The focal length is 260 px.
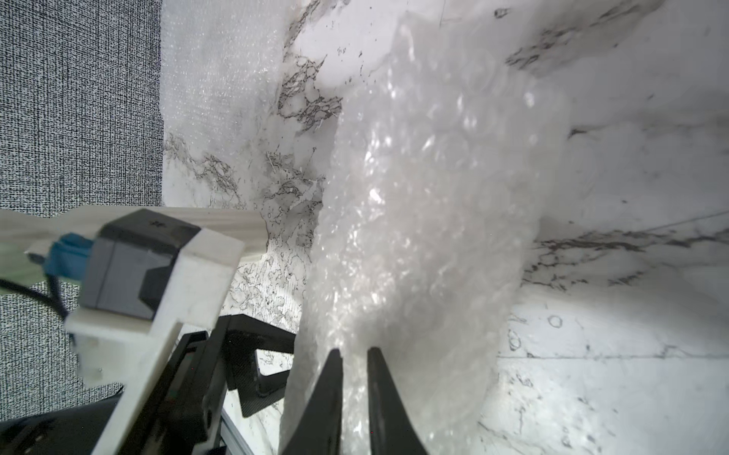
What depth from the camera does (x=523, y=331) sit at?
13.4 centimetres

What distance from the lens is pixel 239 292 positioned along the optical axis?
34.3 centimetres

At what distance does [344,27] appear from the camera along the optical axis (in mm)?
215

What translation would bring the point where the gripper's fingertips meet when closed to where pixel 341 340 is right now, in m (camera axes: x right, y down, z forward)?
(-0.007, -0.002, 0.017)

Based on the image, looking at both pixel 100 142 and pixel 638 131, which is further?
pixel 100 142

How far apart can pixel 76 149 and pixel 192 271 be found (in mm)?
667

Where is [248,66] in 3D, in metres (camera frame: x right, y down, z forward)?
(-0.132, -0.179, 0.317)

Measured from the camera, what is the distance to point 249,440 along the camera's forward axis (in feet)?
1.079

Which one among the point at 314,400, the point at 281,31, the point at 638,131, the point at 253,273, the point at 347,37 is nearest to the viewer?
the point at 314,400

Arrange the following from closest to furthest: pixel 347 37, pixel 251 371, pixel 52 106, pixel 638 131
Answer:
pixel 638 131 → pixel 251 371 → pixel 347 37 → pixel 52 106

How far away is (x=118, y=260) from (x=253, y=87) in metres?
0.276

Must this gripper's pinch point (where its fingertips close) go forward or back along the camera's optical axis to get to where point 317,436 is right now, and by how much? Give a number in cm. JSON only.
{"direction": "back", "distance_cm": 3.6}

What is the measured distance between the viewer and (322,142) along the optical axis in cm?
23.4

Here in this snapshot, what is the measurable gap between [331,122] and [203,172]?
30.0cm

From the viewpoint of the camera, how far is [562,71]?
0.404 ft

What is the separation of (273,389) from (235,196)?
247 millimetres

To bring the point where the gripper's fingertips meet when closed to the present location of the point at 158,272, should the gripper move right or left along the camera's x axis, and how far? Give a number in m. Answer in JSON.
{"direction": "left", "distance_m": 0.073}

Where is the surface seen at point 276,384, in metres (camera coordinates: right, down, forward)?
(-0.053, 0.103, 0.172)

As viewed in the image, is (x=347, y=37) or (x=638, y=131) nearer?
(x=638, y=131)

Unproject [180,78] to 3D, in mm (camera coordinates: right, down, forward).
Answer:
(-330, -252, 483)

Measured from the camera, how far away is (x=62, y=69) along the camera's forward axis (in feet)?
1.581

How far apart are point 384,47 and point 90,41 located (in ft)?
2.163

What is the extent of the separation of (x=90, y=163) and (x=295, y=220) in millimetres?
568

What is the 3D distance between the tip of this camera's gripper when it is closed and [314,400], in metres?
0.028

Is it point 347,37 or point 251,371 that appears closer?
point 251,371

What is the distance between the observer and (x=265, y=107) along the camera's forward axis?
29.5cm

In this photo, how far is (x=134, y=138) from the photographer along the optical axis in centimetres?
57.2
